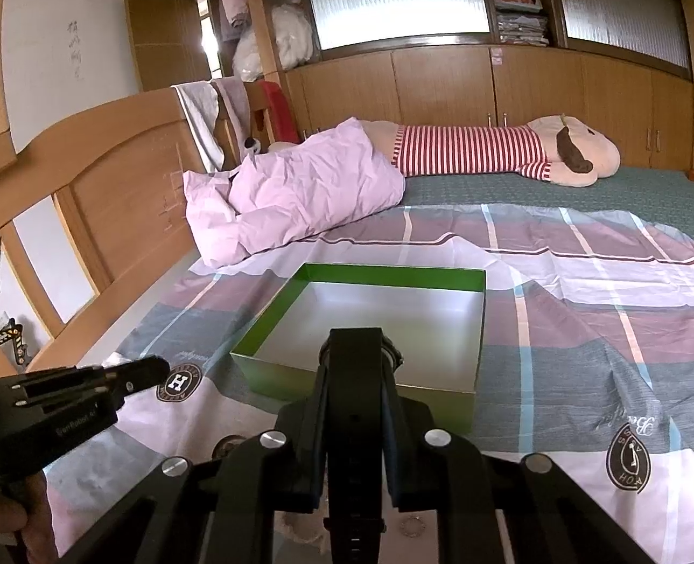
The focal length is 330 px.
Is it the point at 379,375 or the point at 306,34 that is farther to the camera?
the point at 306,34

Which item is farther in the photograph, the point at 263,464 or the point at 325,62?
the point at 325,62

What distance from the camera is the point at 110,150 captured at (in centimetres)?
52.9

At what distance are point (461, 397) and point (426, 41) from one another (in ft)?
4.421

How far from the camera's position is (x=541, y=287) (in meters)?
0.430

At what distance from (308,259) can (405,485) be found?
63.1cm

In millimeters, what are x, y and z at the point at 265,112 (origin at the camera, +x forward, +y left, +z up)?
(1133, 316, 654)

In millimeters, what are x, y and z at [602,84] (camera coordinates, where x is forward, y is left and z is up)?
(845, -1012, 807)

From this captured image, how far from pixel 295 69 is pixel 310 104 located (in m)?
0.177

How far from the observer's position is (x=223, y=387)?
0.413 meters

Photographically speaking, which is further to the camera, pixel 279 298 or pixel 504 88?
pixel 504 88

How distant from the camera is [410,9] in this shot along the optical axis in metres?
0.984

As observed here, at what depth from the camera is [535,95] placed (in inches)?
38.76

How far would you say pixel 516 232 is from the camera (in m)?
0.625

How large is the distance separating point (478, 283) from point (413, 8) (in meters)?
1.243

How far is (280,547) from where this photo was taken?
8.92 inches

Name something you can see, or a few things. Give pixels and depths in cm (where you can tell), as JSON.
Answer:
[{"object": "black watch", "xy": [353, 480], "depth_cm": 8.7}, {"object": "striped plush dog", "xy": [496, 151], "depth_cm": 95.5}, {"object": "open green box", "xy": [394, 271], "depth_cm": 46.6}, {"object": "small metal ring", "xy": [411, 526]}, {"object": "cream watch", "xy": [302, 528], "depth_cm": 24.3}, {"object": "pink quilt", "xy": [297, 194], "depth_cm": 74.6}]

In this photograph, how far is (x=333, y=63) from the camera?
1.129 m
